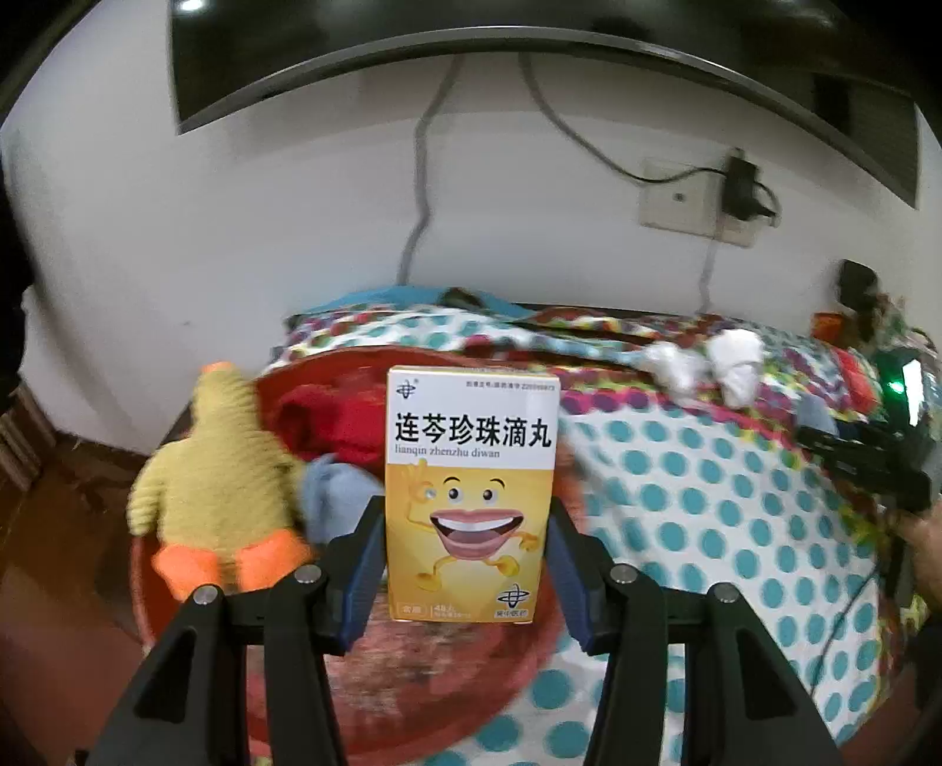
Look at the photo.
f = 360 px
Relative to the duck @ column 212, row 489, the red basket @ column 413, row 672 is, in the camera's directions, 4.7 inches right, 4.0 inches down and 0.4 inches back.
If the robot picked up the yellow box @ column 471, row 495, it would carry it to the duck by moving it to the left in the frame.
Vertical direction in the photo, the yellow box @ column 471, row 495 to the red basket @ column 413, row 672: down.
